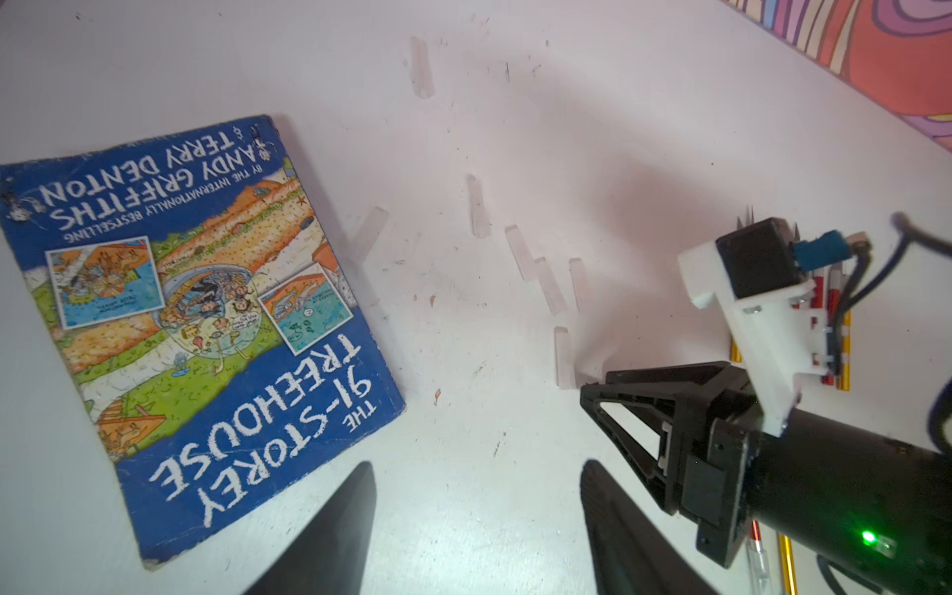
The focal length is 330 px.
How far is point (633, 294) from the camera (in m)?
0.286
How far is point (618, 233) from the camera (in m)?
0.292
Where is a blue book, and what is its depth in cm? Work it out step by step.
Position in the image: (206, 325)
Endpoints: (129, 144), (277, 492)
Apparent span = √((277 - 129)² + (492 - 144)²) = 378 px
Physical span ≈ 19.3 cm
Depth = focal length · physical span / apparent span = 330 · 19.3 / 378 = 16.8 cm
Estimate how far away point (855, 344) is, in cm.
34.7
